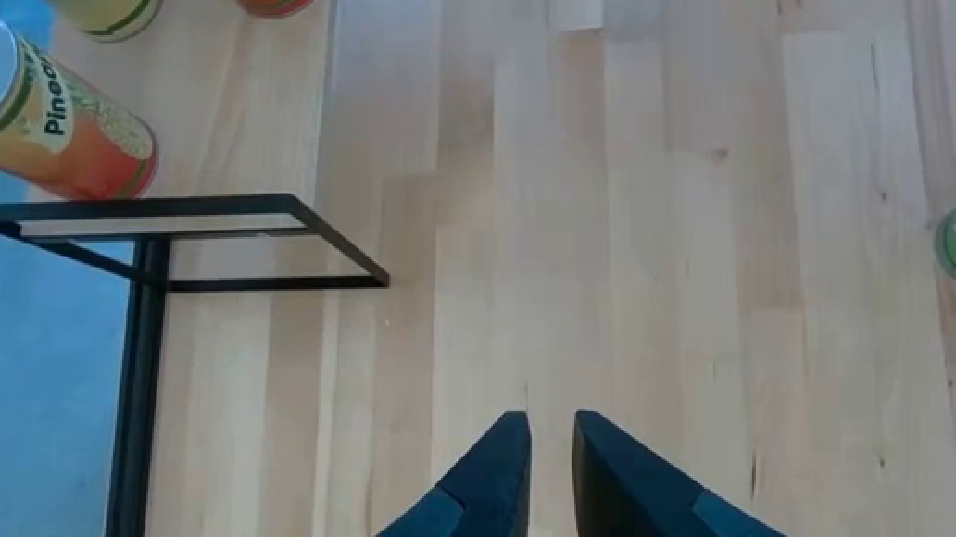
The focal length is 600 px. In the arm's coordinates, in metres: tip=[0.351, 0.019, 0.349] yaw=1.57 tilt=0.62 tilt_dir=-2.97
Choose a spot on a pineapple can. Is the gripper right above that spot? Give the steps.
Pineapple can: pixel (21, 113)
Spot straight below the gripper: (564, 479)
Offset right in the picture ≈ -0.254 m
Offset up in the picture ≈ 0.167 m
Picture right, in the arm's axes = (cos(yaw), sin(yaw)) = (cos(1.57), sin(1.57)) = (0.001, 1.000)
Picture up, in the arm's axes = (-sin(yaw), cos(yaw)) = (-1.000, 0.001)
Move = offset right · picture right + offset up · picture up = -0.254 · (0.001, 1.000) + 0.167 · (-1.000, 0.001) = (-0.167, -0.254) m
Target = tip + move = (0.351, 0.019) + (-0.167, -0.254) = (0.184, -0.235) m
Distance to move = √((-0.167)² + (-0.254)²) = 0.304 m
Lined up (within 0.02 m)? 0.304 ≥ 0.02, so no
